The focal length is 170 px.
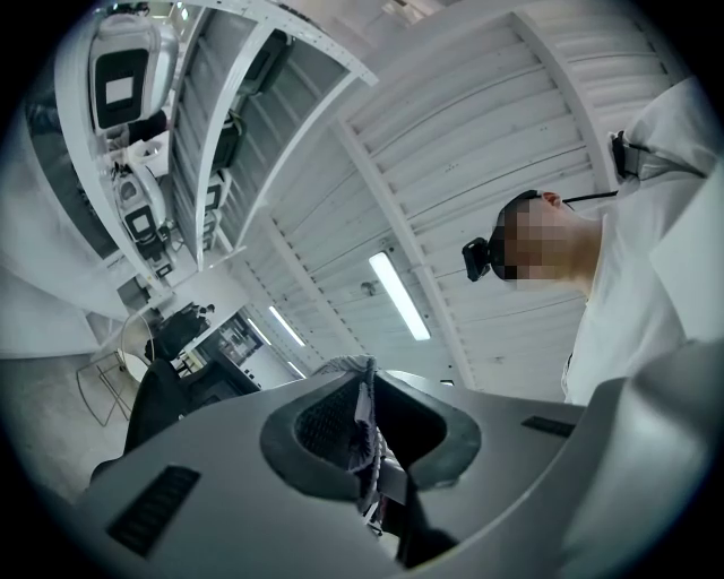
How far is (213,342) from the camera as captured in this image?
156.97 inches

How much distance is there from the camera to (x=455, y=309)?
1.91 meters

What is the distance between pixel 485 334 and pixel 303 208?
9.572 ft

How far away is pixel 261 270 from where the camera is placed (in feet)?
11.57

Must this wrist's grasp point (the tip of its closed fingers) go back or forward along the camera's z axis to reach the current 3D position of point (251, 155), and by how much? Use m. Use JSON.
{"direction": "forward", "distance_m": 0.699}

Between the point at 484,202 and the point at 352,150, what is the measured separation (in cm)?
126.5

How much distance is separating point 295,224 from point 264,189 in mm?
1537

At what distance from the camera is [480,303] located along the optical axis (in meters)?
1.71

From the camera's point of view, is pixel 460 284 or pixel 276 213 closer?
pixel 460 284

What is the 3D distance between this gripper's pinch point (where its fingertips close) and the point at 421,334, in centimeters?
196.4

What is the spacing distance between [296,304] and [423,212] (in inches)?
119.88

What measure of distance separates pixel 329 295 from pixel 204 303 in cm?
360.5

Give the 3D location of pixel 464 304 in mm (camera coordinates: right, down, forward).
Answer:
(1176, 202, 1821)

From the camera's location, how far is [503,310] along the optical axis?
5.232ft

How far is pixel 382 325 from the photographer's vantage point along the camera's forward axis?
2677mm

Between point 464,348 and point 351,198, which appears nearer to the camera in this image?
point 351,198

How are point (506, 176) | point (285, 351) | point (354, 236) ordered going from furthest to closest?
point (285, 351)
point (354, 236)
point (506, 176)

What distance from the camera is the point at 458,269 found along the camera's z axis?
64.94 inches

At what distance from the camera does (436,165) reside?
1.24 meters

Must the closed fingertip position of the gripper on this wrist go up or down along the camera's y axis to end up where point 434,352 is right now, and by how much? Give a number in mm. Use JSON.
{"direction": "down", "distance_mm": 959}

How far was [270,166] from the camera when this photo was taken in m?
0.78

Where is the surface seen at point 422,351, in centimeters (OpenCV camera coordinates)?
(95.1, 102.9, 257.9)

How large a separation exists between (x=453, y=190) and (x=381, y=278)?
107.0cm

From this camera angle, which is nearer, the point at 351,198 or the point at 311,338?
the point at 351,198

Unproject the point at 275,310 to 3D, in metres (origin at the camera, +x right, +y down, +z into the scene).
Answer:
(-1.930, 0.505, 3.490)

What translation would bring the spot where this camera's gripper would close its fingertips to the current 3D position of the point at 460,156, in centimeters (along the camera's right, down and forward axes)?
(80.1, -114.2, 98.8)

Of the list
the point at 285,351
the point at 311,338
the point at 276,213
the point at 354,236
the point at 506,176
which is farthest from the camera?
the point at 285,351
